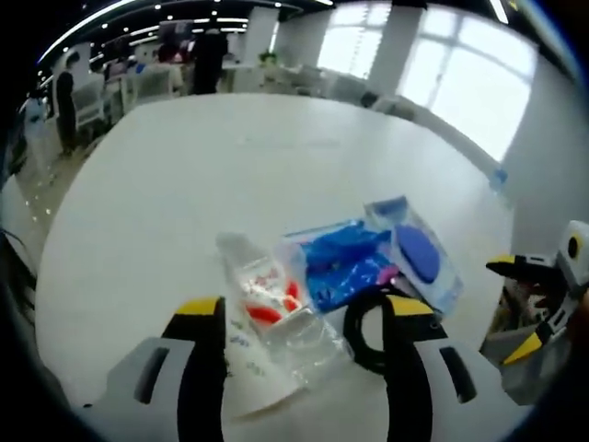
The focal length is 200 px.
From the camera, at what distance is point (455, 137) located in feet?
5.36

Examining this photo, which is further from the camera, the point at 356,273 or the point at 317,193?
the point at 317,193

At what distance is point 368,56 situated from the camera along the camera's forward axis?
7.608 ft

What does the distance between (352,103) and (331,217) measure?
100.13 inches

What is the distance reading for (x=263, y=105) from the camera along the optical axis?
0.67 m

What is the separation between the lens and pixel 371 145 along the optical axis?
57.8cm

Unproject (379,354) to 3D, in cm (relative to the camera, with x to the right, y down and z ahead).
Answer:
(8.0, 14.2, 15.3)

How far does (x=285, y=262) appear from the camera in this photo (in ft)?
0.56

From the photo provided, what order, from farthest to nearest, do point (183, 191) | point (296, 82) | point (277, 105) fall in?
1. point (296, 82)
2. point (277, 105)
3. point (183, 191)

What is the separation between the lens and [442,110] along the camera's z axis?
1682mm

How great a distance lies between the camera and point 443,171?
2.131ft

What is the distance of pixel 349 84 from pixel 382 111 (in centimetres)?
116.6

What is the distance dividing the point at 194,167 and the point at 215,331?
1.056 ft

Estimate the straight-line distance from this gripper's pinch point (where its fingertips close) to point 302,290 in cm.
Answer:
3.2

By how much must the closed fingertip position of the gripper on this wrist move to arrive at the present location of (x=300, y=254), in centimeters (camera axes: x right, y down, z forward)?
(0.1, -1.3, 6.2)

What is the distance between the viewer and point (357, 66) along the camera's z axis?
260.7cm

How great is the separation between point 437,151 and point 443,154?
6.8cm

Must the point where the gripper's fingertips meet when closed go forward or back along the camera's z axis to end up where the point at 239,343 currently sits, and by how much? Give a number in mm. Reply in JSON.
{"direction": "back", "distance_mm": 19}

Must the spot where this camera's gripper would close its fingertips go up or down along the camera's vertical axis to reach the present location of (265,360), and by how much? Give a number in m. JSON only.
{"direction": "down", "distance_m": 0.044}

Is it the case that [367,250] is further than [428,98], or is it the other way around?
[428,98]

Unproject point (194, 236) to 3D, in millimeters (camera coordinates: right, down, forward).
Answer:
(-135, 25, 218)

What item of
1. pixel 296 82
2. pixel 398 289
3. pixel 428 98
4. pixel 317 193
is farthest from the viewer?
pixel 296 82

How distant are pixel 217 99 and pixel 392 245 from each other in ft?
2.70

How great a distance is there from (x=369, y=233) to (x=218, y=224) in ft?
0.65

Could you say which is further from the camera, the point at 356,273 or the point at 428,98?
the point at 428,98

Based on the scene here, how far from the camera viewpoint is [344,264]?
0.721ft

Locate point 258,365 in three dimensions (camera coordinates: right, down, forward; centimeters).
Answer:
(-2.8, 9.4, 9.5)
